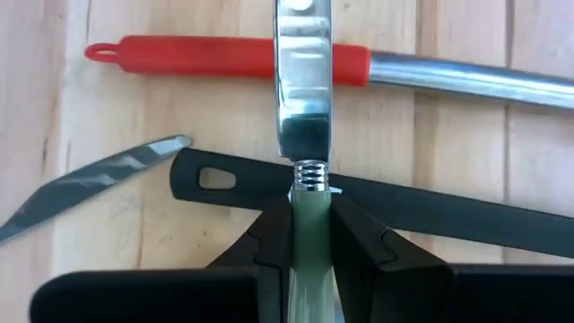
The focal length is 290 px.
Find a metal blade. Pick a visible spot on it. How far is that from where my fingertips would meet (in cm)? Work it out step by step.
Where the fingertips would meet: pixel (314, 210), depth ≈ 10.9 cm
Metal blade: pixel (88, 180), depth ≈ 14.7 cm
Forward = object depth − fingertip depth = 14.7 − 10.9 = 3.8 cm
Right of the fingertips ≈ -11.1 cm
Down from the fingertips ≈ -0.8 cm
Distance = √(forward² + right² + down²) = √(3.8² + (-11.1)² + (-0.8)²) = 11.8 cm
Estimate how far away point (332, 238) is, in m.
0.091
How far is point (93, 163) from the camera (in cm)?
14.7
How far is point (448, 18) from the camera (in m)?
0.142
